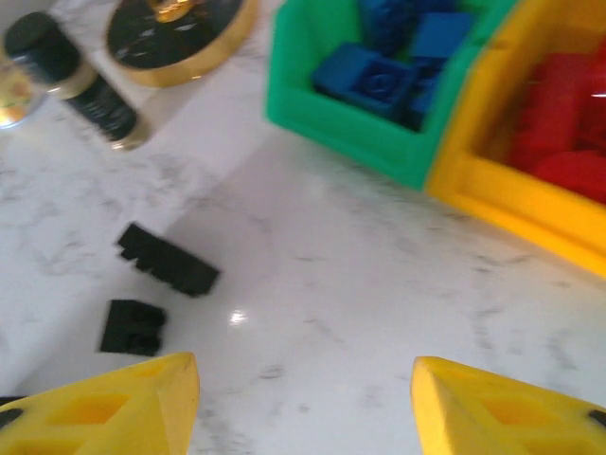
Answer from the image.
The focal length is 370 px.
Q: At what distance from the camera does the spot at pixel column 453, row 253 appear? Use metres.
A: Maybe 0.217 m.
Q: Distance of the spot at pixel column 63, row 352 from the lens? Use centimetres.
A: I'd estimate 26.0 cm.
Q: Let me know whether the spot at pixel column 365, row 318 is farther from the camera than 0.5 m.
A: Nope.
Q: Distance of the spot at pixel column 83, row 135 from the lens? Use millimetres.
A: I'd say 345 mm.
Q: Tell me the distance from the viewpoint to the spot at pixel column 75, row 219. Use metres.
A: Roughly 0.307 m from the viewpoint.
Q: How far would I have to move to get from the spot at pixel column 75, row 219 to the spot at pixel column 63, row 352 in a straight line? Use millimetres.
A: Estimated: 108 mm.
